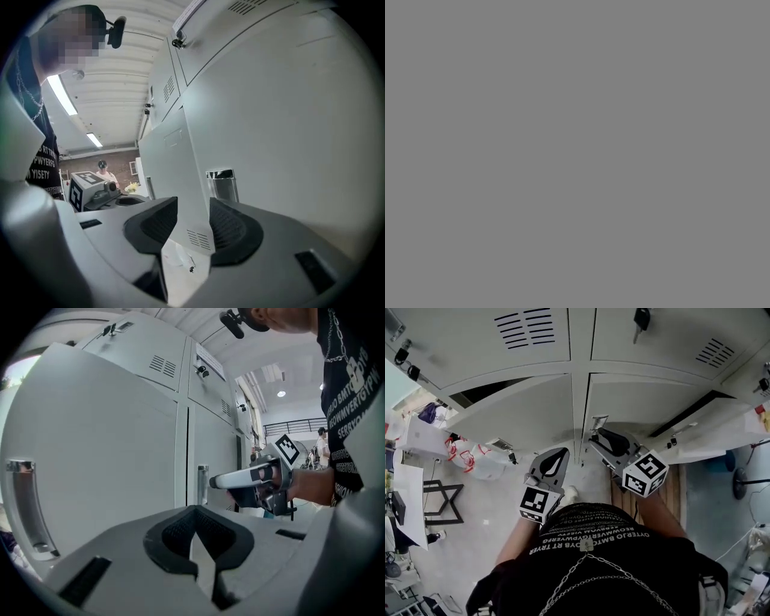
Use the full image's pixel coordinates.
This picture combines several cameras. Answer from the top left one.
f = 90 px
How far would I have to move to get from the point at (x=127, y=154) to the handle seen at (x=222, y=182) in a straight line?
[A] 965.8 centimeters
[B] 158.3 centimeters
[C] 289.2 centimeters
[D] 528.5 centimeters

D

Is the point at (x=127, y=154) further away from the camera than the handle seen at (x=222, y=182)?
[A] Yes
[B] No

A

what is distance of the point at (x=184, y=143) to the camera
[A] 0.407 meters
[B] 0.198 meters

B

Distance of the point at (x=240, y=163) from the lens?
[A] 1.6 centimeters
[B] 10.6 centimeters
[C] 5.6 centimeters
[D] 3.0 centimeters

B

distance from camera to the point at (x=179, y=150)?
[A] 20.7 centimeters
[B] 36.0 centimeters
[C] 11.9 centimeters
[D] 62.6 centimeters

A

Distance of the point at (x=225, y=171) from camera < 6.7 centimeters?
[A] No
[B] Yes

A

